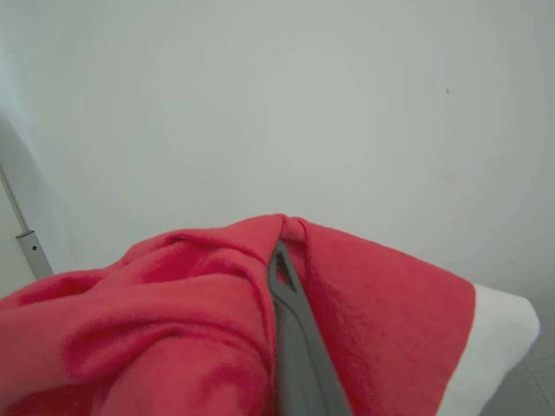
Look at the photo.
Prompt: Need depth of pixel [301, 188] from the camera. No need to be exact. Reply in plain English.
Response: By my estimate, pixel [301, 188] is 0.63 meters from the camera.

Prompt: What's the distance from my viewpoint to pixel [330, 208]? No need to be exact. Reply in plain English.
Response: The depth of pixel [330, 208] is 0.62 meters.

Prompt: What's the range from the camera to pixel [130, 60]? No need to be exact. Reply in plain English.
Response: The camera is separated from pixel [130, 60] by 0.63 meters.

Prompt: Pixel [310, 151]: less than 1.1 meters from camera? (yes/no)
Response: Yes.

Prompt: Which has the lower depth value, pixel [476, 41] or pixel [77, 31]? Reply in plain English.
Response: Between pixel [476, 41] and pixel [77, 31], the one closer to the camera is pixel [476, 41].

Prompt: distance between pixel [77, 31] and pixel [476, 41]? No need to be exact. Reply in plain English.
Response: Taking depth into account, pixel [77, 31] and pixel [476, 41] are 0.81 meters apart.

